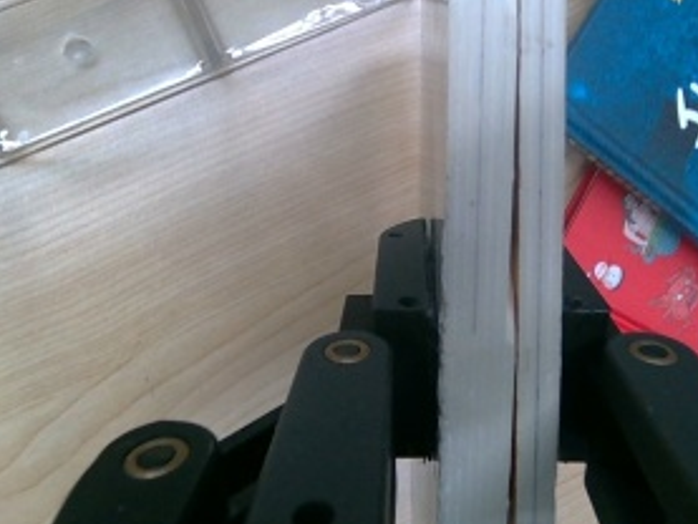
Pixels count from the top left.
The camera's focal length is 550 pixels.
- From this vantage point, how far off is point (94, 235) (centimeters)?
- 20.5 cm
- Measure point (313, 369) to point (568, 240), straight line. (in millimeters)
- 172 mm
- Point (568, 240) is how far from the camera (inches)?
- 8.5 in
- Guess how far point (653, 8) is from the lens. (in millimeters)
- 187 mm
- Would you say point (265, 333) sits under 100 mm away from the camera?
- no
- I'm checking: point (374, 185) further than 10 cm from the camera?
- yes
